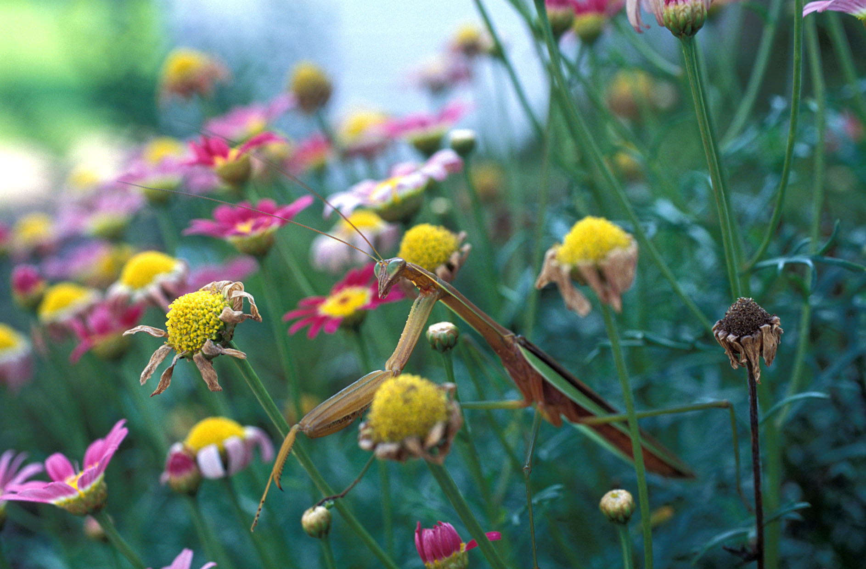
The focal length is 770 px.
So how far away from us is the dark brown dried flower disc at 745,318 in this picture? In centimeters, please. Number only.
13.4

Who is nearer to the camera, the dried flower head at 200,331 or the yellow pollen disc at 406,408?
yellow pollen disc

Which is at less depth: the pink daisy flower at 249,223 or the spot at pixel 399,434?
spot at pixel 399,434

depth from camera for the spot at pixel 100,328
In centimeters, please. Number only.
23.7

Tell me the distance between the camera and the out-of-focus pink bloom at 397,188. In centimeters, please. Number only.
19.7

Can you tell me which is farther away, the spot at pixel 11,365 or the spot at pixel 165,275?
spot at pixel 11,365

What distance separates the dried flower head at 200,331 from the pink daisy flower at 249,223? In centimeters, please. Number only.
6.2

